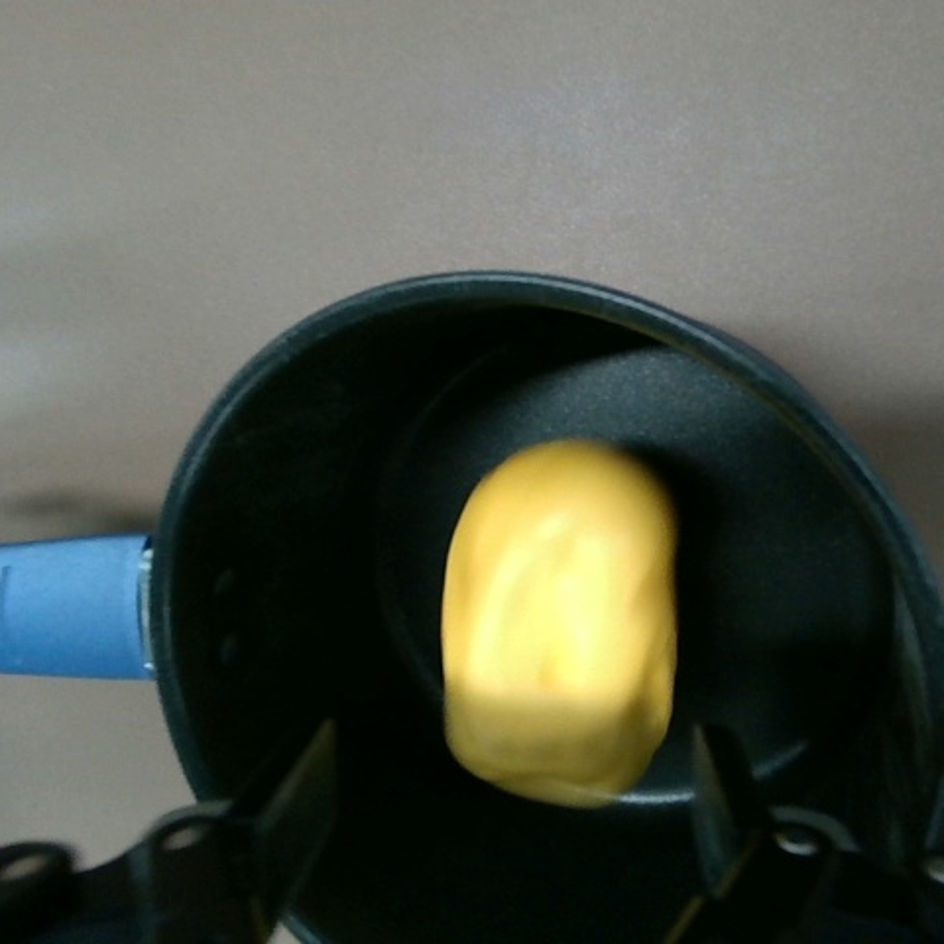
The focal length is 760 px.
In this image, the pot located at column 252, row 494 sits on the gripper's left.
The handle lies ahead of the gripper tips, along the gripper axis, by 2.0 cm.
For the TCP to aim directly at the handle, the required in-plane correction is 11.7 cm left and 2.5 cm up.
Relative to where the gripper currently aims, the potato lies 0.9 cm right and 2.9 cm up.
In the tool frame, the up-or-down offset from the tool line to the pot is 5.3 cm up.
